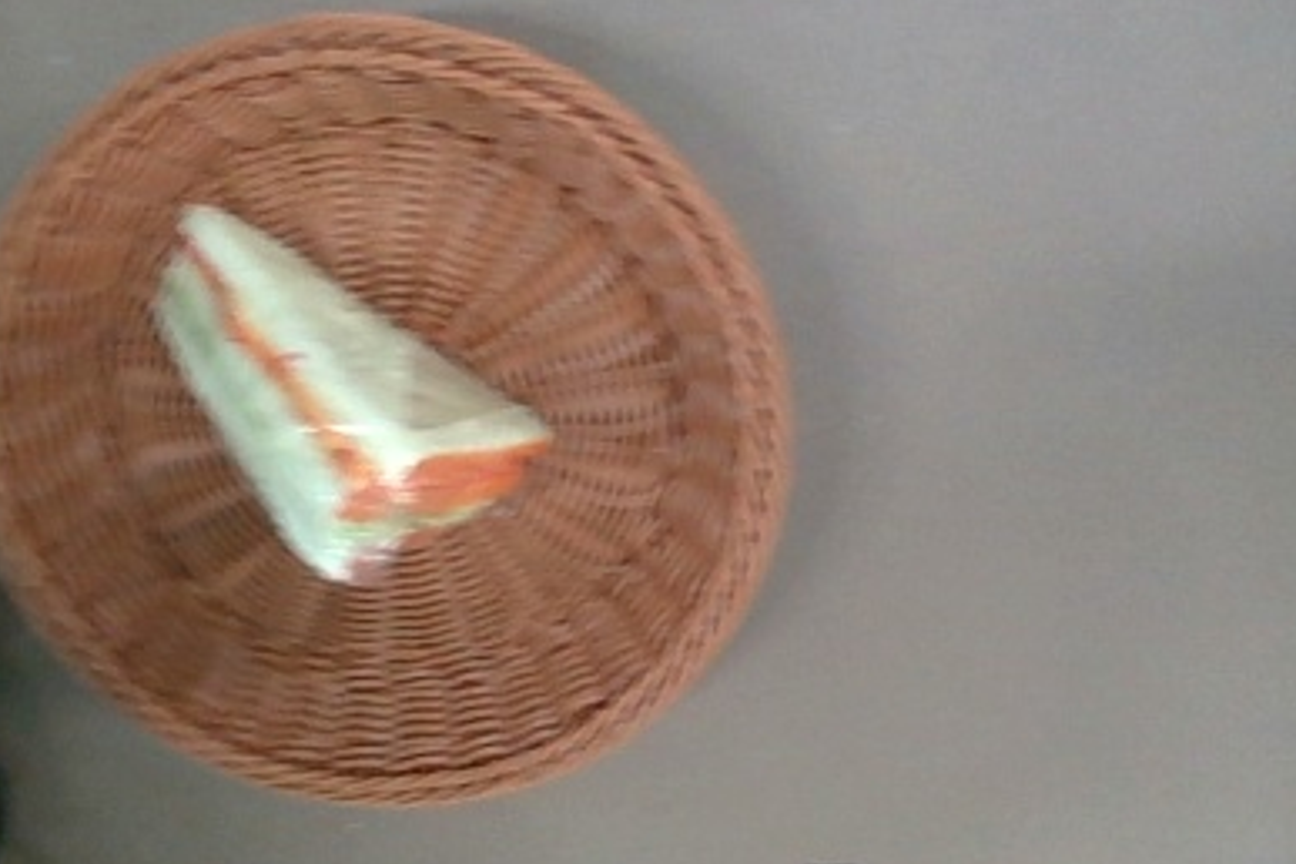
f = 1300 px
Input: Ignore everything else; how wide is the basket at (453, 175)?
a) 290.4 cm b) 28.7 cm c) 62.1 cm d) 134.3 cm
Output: b) 28.7 cm
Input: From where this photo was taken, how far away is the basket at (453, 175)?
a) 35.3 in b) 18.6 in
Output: b) 18.6 in
